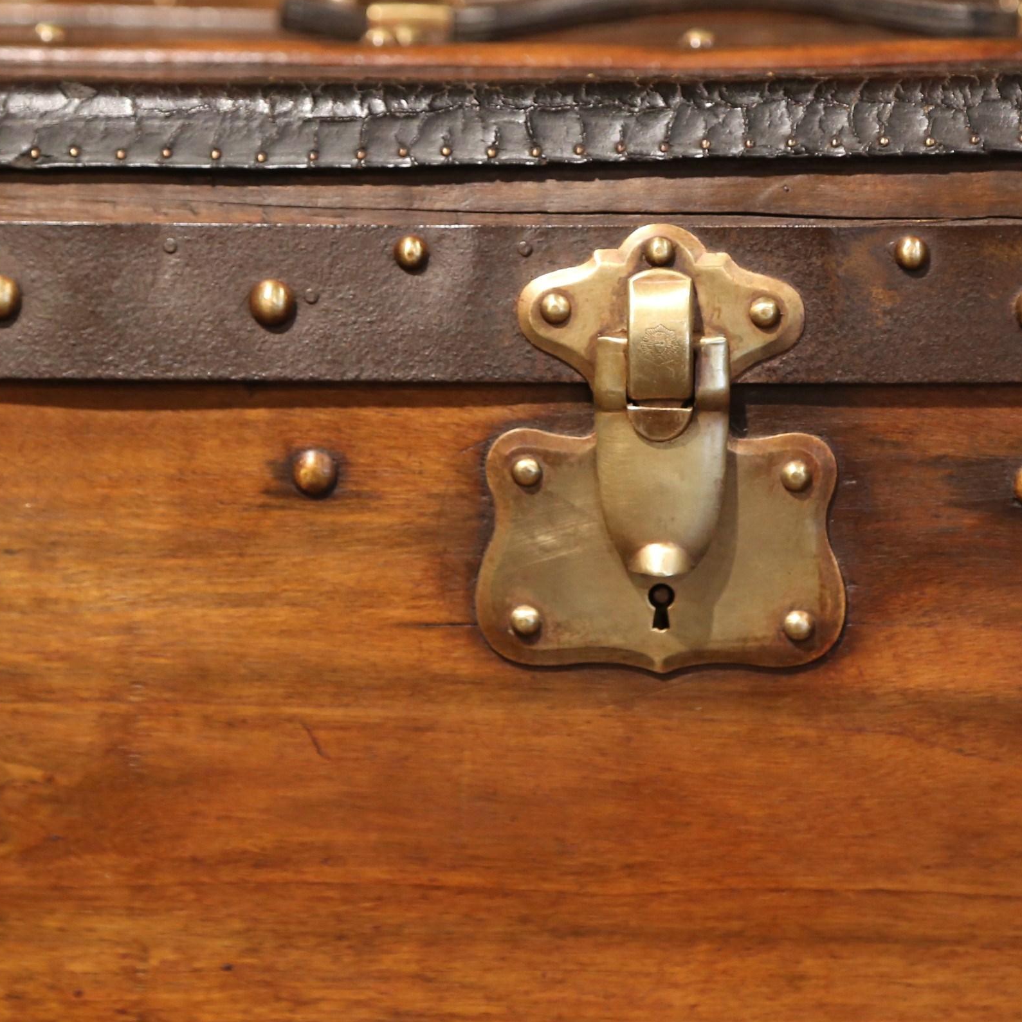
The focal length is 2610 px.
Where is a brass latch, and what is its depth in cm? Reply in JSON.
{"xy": [659, 476], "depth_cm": 68.2}
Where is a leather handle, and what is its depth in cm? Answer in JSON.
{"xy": [702, 0], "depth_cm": 77.9}
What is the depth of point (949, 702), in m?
0.694
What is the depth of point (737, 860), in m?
0.698
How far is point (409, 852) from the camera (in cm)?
70.0
